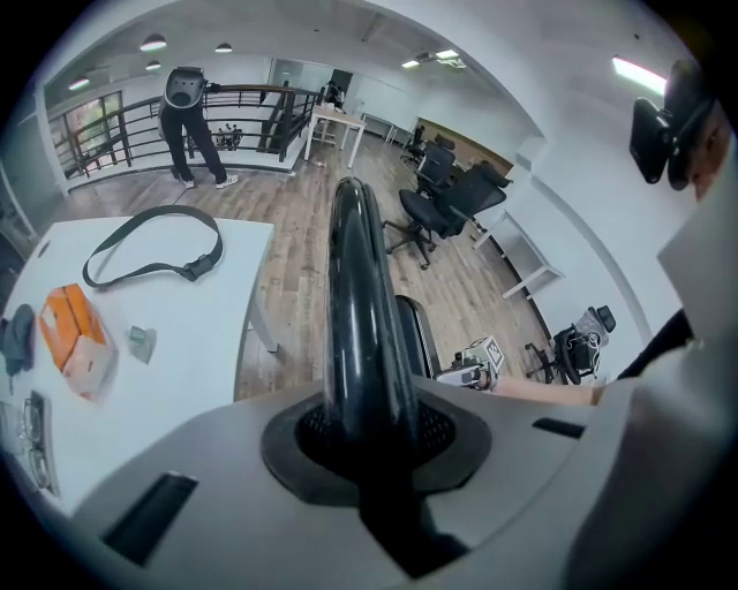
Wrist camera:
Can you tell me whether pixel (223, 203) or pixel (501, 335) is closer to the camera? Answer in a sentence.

From the camera's viewpoint, the closer of pixel (223, 203) and pixel (501, 335) is pixel (223, 203).

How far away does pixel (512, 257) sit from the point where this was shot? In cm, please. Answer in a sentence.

Relative to the camera, pixel (512, 257) sits at a depth of 265 cm.

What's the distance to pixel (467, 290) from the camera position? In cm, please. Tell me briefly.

The distance from the camera to pixel (467, 290) is 176 cm.

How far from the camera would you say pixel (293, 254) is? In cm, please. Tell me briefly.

Pixel (293, 254) has a depth from the camera of 123 cm.

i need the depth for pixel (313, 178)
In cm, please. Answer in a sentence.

The distance between the camera and pixel (313, 178) comes out to 194 cm.

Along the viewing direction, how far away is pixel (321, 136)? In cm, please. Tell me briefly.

Looking through the camera, pixel (321, 136) is about 307 cm away.

